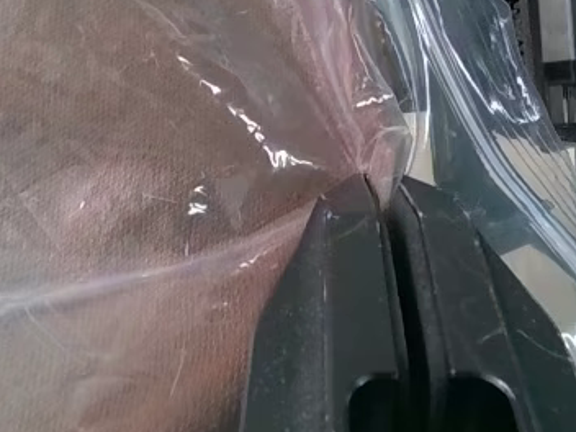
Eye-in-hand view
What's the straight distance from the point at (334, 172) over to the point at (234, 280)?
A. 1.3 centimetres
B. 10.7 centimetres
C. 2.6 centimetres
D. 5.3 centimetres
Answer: C. 2.6 centimetres
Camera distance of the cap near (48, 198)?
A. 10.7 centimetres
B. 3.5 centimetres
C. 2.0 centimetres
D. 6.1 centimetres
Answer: A. 10.7 centimetres
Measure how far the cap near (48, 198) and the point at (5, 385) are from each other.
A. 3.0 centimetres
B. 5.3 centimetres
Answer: A. 3.0 centimetres
